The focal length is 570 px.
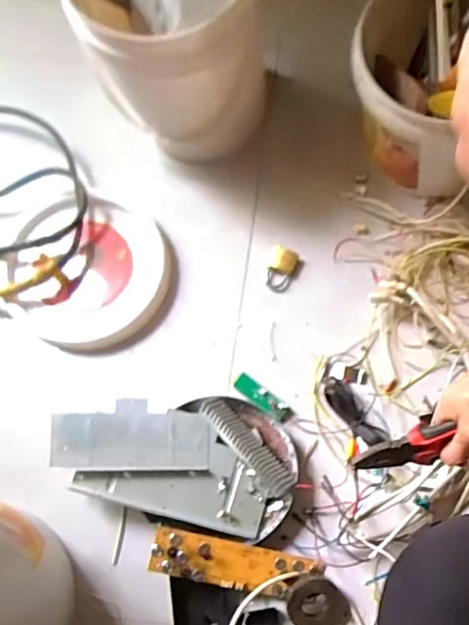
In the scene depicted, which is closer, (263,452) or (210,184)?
(263,452)

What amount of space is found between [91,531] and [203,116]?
1.768 feet

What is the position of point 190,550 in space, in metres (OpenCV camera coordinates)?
(-0.053, 0.280, 0.643)

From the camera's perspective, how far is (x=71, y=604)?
666mm

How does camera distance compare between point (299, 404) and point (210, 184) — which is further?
point (210, 184)

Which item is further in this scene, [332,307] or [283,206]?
[283,206]

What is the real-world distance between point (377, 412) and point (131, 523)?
1.138 feet

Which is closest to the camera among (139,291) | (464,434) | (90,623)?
(464,434)

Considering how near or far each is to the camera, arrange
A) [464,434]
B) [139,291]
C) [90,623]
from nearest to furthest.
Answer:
[464,434], [90,623], [139,291]

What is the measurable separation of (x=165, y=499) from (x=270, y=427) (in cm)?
16.0

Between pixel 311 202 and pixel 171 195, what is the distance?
20.0 centimetres

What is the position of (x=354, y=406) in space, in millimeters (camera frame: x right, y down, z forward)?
(155, 121, 709)

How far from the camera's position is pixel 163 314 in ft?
2.743

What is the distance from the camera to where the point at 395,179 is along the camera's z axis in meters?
0.834

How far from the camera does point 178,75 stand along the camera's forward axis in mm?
758

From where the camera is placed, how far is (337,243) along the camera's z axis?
2.720 feet

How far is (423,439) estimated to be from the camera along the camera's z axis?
1.615ft

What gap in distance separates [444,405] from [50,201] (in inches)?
25.40

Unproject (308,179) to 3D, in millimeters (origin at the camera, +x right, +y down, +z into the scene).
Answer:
(117, -180, 891)

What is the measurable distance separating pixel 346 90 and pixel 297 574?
70.3 cm

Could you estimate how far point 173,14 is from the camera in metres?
0.762

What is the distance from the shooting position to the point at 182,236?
2.904 ft

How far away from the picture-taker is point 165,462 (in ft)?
2.339
